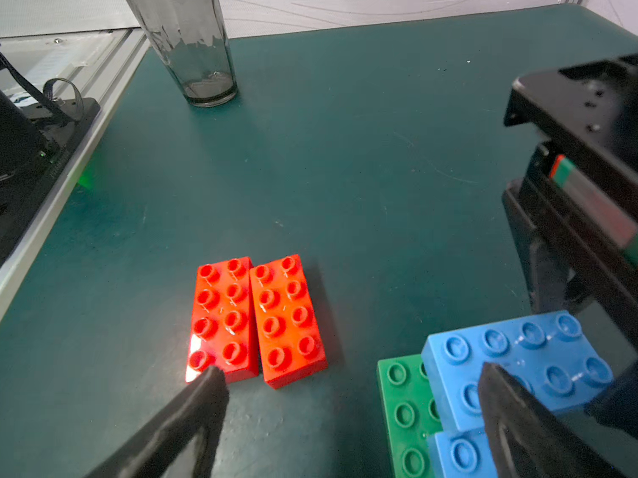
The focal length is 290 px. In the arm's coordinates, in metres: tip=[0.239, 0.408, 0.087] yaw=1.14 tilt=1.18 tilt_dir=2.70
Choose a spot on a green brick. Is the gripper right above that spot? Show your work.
Green brick: at (403, 411)
Where the gripper would land: (339, 424)
Offset right in the picture ~ 0.030 m
Offset up in the picture ~ 0.003 m
Picture right, in the arm's axes = (cos(yaw), sin(yaw)) = (cos(1.14), sin(1.14)) = (0.418, 0.909)
Picture up, in the arm's axes = (-sin(yaw), cos(yaw)) = (-0.909, 0.418)
Move = offset right * picture right + offset up * picture up = 0.030 * (0.418, 0.909) + 0.003 * (-0.909, 0.418) = (0.010, 0.029) m
Target = tip + move = (0.239, 0.408) + (0.010, 0.029) = (0.249, 0.437) m
Distance to move = sqrt(0.010**2 + 0.029**2) = 0.031 m
Lined up (within 0.02 m)? 0.031 >= 0.02, so no
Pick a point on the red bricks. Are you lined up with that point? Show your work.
Red bricks: at (231, 315)
Where the gripper would land: (339, 424)
Offset right in the picture ~ -0.063 m
Offset up in the picture ~ 0.047 m
Picture right, in the arm's axes = (cos(yaw), sin(yaw)) = (cos(1.14), sin(1.14)) = (0.418, 0.909)
Picture up, in the arm's axes = (-sin(yaw), cos(yaw)) = (-0.909, 0.418)
Move = offset right * picture right + offset up * picture up = -0.063 * (0.418, 0.909) + 0.047 * (-0.909, 0.418) = (-0.069, -0.038) m
Target = tip + move = (0.239, 0.408) + (-0.069, -0.038) = (0.170, 0.370) m
Distance to move = sqrt((-0.069)**2 + (-0.038)**2) = 0.079 m
Lined up (within 0.02 m)? 0.079 >= 0.02, so no
